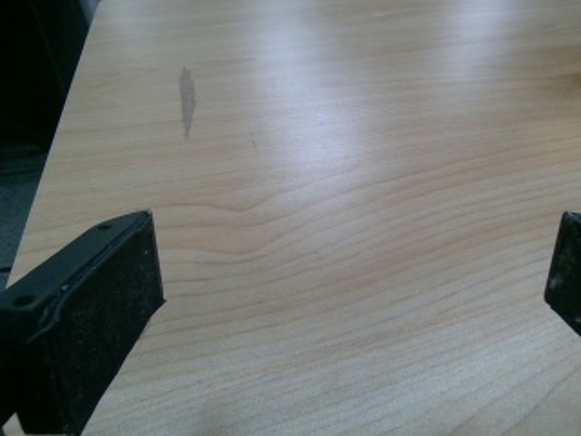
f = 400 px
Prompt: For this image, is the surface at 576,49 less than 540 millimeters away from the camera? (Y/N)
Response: Y

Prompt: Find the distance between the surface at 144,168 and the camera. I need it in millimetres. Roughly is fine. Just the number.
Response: 222

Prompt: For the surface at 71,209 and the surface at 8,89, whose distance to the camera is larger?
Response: surface at 8,89

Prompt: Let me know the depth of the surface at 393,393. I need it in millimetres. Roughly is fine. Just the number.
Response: 126

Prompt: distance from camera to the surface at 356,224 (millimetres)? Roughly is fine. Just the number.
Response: 182

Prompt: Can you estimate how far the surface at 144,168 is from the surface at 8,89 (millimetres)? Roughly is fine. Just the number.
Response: 1481

